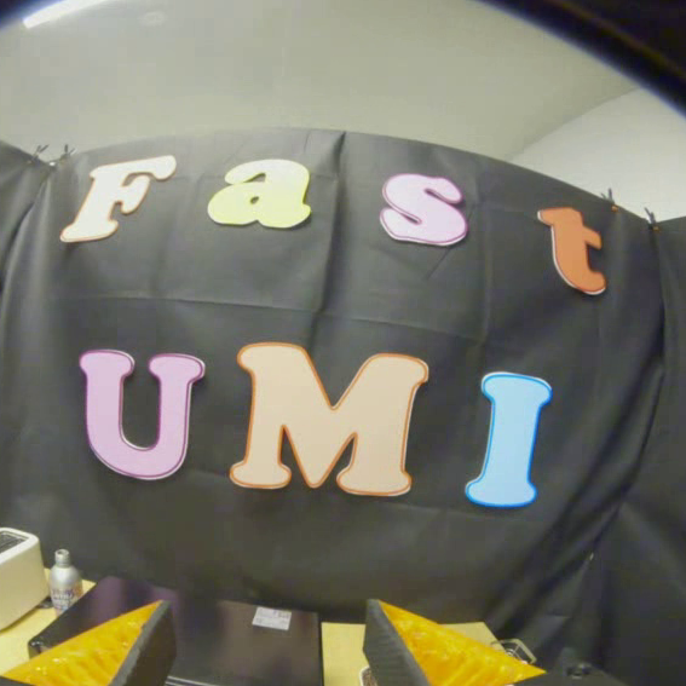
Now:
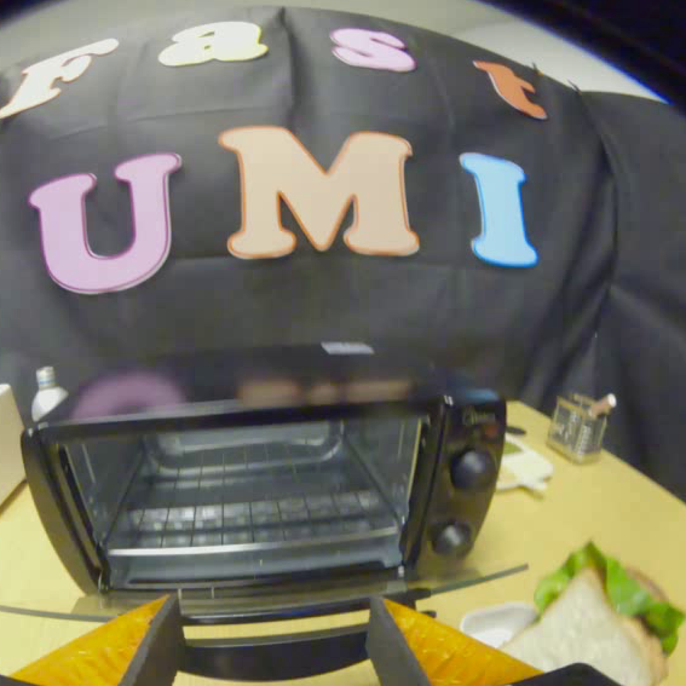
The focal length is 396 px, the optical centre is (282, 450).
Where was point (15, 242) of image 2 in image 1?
[65, 395]
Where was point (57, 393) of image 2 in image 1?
[69, 572]
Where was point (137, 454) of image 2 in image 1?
hidden
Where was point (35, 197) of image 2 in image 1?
[84, 362]
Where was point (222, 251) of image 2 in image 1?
[226, 474]
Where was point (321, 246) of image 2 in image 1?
[313, 483]
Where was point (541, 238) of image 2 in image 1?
[548, 469]
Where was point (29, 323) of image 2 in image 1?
[68, 475]
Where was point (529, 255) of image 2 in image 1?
[527, 494]
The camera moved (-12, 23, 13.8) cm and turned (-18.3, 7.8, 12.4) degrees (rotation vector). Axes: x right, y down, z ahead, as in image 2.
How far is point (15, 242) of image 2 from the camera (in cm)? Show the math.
Match in image 1: (65, 395)
Lens distortion: too large to triangulate
Depth by eye ≈ 54.0 cm
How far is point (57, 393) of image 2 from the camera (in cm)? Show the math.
Match in image 1: (69, 572)
Lens distortion: too large to triangulate
Depth by eye ≈ 47.7 cm
